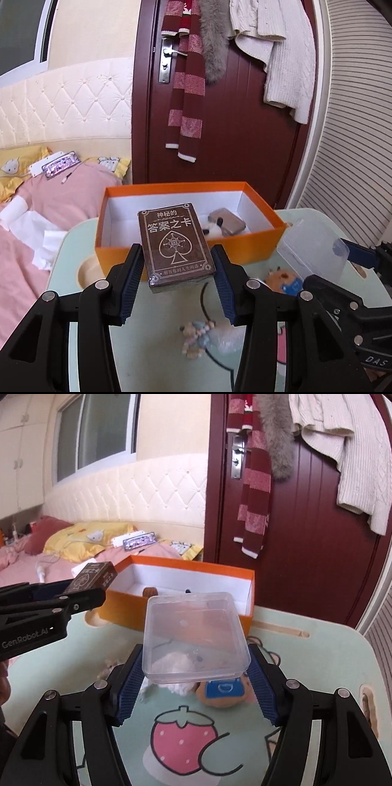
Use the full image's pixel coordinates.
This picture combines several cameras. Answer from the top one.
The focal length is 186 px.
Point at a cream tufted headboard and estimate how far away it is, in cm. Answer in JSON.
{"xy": [56, 111], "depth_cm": 61.1}
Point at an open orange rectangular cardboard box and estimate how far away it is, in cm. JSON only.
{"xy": [236, 248], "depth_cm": 21.0}
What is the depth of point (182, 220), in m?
0.127
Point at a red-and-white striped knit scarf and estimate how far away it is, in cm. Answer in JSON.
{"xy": [185, 75], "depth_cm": 51.1}
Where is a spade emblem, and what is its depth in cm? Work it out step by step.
Position in the image: (174, 241)
Endpoints: (163, 236), (184, 255)
Size in pixels = √((184 - 163)² + (255 - 236)²) = 28 px
Actual size ≈ 1.8 cm
Distance = focal length × actual size / size in pixels = 186 × 1.8 / 28 = 12.0 cm
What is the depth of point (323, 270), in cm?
22.4
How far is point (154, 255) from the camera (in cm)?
10.7
